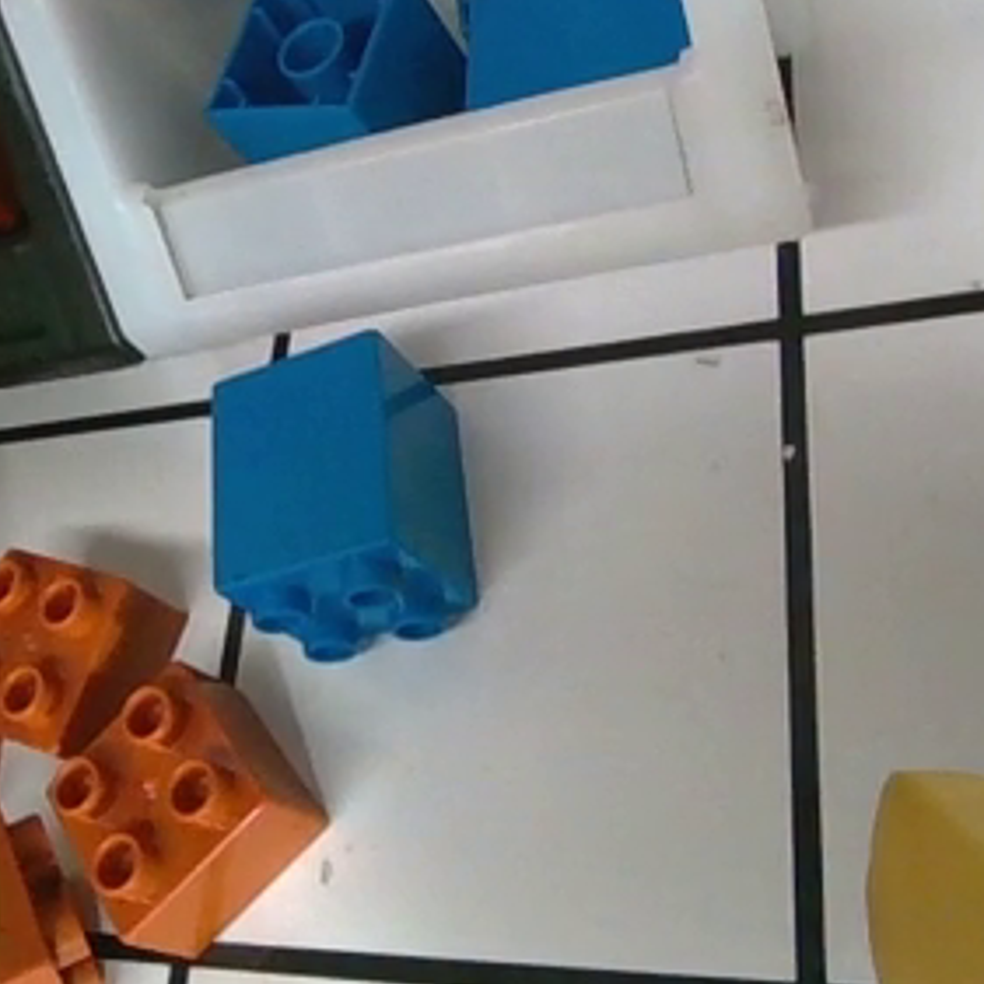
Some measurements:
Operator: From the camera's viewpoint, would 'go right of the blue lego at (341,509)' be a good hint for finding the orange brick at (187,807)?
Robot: no
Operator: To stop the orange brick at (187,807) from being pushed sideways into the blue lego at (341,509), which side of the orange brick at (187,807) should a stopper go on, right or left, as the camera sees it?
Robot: right
